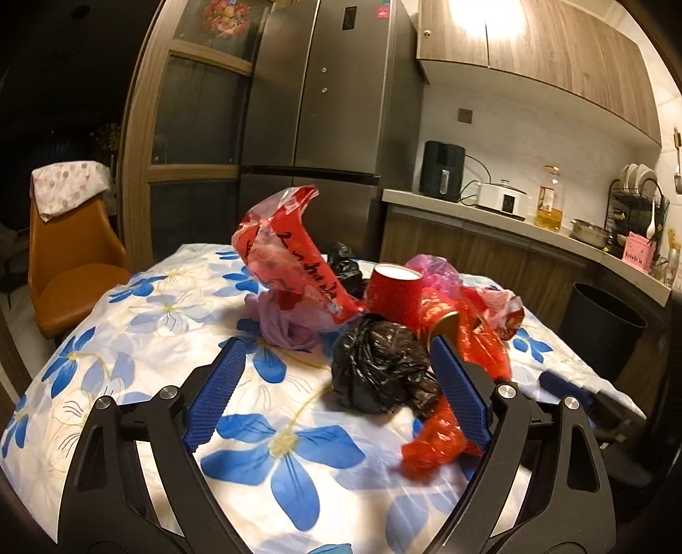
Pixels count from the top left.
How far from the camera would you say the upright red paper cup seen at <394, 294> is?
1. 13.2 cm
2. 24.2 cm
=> 2.
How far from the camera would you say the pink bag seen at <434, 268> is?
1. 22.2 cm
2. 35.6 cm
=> 2.
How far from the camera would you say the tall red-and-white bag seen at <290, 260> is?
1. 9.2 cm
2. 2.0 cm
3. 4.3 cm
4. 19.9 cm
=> 4.
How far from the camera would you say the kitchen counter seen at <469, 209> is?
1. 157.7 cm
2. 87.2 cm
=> 2.
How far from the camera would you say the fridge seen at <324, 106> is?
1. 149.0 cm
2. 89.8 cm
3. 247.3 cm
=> 2.
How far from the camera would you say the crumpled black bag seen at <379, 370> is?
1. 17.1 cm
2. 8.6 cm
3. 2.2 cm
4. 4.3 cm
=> 1.
